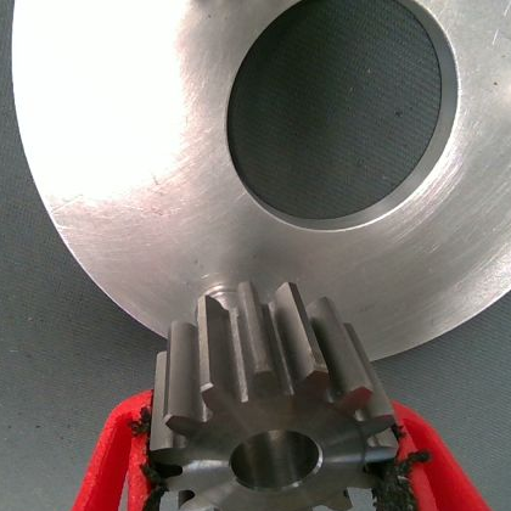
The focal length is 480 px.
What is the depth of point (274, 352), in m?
0.075
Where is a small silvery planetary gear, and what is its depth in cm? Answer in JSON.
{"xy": [273, 410], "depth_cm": 7.3}
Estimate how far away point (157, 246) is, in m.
0.114
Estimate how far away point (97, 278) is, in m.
0.118
